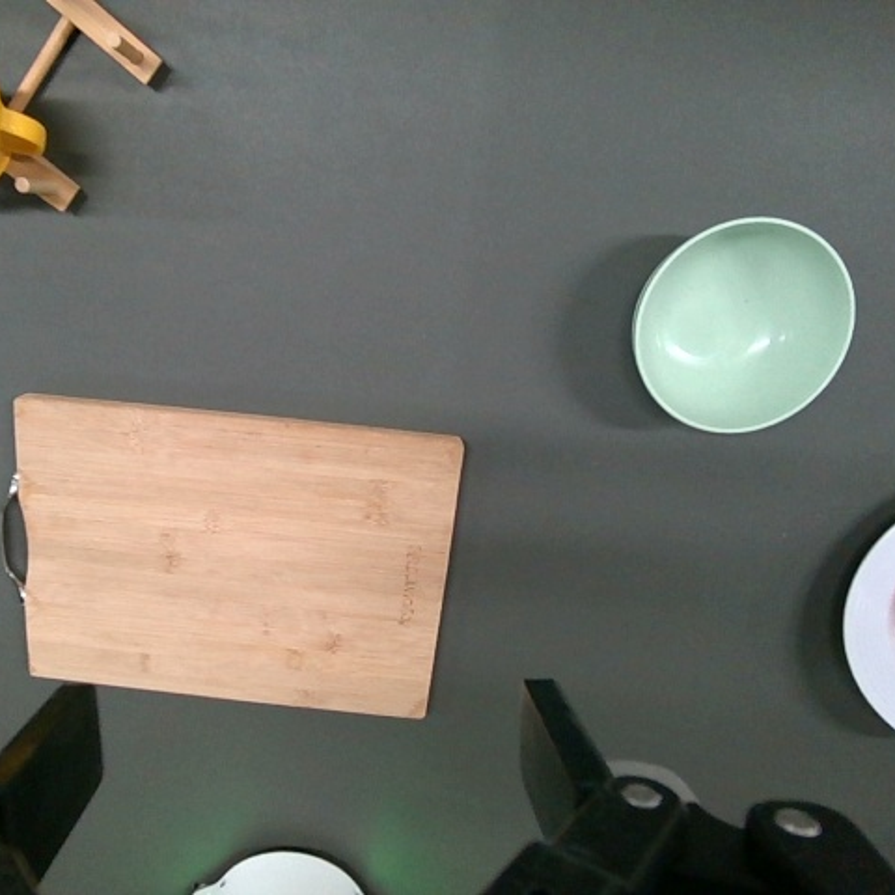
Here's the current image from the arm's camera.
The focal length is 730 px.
**Could you tell me how far to the left or right the green bowl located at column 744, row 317 is from the fingers in centimetres?**
27.1 centimetres right.

**What is the distance that the fingertips are from the wooden board located at column 222, row 554 in centimetres?**
40.1 centimetres.

**In the gripper's frame of reference, is the green bowl up or down from the jaws' axis, and how much in centimetres?**
12.6 centimetres up.

**what's the forward distance to the green bowl from the fingertips along the approach axis
Answer in centimetres.**
33.4 centimetres.

